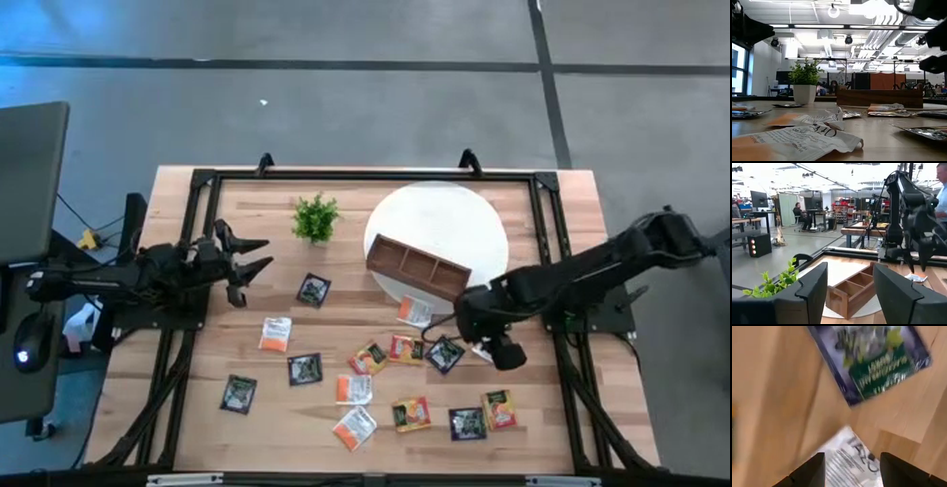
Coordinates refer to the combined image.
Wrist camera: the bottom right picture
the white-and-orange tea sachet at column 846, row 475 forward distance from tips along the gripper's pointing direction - 4 centimetres
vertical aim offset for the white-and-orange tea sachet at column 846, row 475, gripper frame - Down by 4 centimetres
